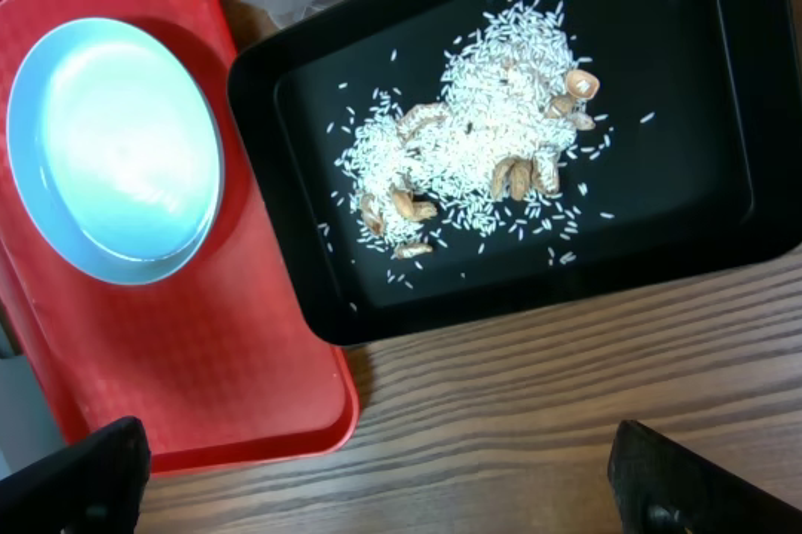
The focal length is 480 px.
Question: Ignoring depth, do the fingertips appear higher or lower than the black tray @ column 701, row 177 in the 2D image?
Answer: Lower.

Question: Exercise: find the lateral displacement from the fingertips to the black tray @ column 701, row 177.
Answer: Right 17.3 cm.

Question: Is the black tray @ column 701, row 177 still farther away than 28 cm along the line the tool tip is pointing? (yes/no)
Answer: No.

